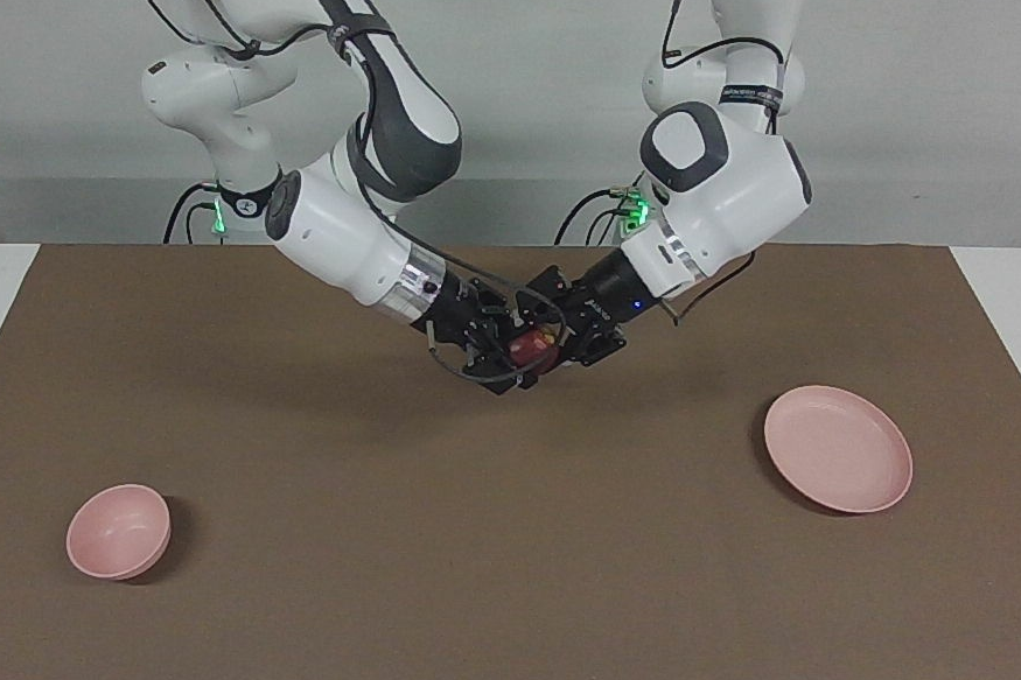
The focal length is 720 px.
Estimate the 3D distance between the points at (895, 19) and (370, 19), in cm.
146.3
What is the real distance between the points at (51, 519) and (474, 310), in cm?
62.3
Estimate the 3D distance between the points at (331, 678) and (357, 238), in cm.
50.0
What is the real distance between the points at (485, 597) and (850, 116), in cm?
159.6
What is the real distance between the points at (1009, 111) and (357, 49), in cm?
186.1
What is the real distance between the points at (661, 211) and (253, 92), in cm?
72.9
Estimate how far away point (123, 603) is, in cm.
86.8
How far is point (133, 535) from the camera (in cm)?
91.5
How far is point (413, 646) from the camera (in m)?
0.843
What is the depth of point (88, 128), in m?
1.771
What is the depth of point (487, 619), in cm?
86.4
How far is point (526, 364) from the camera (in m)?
0.807
